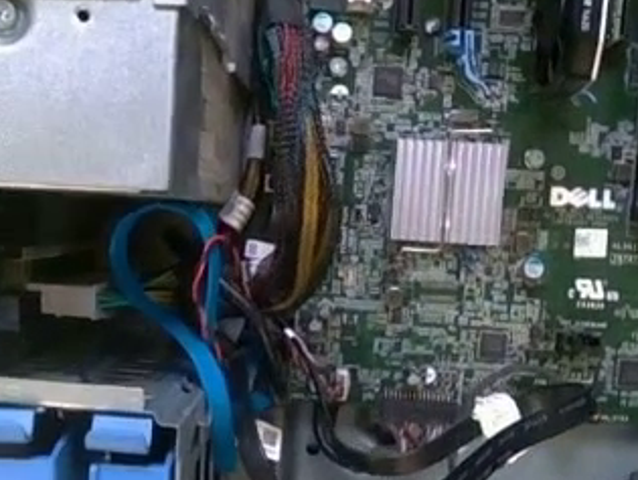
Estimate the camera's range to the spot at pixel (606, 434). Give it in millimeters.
349

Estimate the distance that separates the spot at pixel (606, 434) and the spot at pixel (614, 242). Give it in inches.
3

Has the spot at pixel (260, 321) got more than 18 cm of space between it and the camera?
Yes.

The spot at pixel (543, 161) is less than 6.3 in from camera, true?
No.

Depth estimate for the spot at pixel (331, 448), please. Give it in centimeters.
34

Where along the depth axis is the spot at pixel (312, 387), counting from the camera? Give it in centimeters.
34

